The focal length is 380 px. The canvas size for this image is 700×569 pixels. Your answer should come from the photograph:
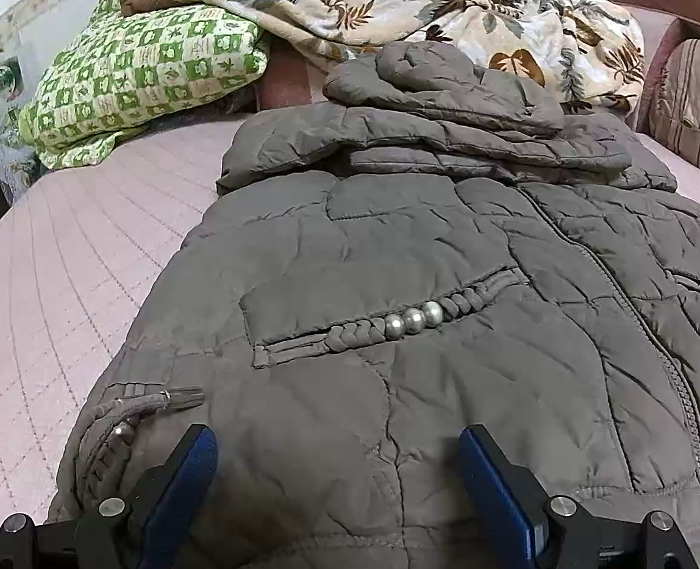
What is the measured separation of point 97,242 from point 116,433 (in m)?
0.280

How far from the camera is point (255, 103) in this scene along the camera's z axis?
2.208 feet

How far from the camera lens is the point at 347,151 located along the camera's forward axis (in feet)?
0.967

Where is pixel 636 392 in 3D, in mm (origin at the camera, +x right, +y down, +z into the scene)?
(118, 40, 116)

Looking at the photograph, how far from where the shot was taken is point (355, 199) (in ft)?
0.831

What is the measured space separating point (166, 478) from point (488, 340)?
0.419ft

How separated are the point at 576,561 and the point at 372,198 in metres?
0.236

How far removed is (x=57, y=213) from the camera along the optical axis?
0.411 metres

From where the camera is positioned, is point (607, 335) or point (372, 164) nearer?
point (607, 335)

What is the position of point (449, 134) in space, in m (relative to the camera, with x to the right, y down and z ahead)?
(0.082, -0.125, 0.286)

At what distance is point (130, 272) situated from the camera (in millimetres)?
262

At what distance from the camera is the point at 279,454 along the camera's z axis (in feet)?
0.367

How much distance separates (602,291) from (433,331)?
9.9cm

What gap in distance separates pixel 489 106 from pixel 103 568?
1.227 ft

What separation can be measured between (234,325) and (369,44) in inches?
23.20

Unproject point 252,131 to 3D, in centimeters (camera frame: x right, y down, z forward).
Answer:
(-9.8, -15.9, 35.5)

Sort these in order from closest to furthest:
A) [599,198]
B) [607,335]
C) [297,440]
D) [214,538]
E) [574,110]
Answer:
[214,538] < [297,440] < [607,335] < [599,198] < [574,110]

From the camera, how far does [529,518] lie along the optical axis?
6.2cm

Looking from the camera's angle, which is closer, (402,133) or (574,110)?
(402,133)

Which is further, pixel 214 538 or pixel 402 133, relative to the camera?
pixel 402 133

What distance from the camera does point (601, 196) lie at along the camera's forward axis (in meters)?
0.270

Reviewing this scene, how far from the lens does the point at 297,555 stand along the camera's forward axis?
8.6 centimetres

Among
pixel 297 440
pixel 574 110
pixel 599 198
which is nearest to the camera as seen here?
pixel 297 440
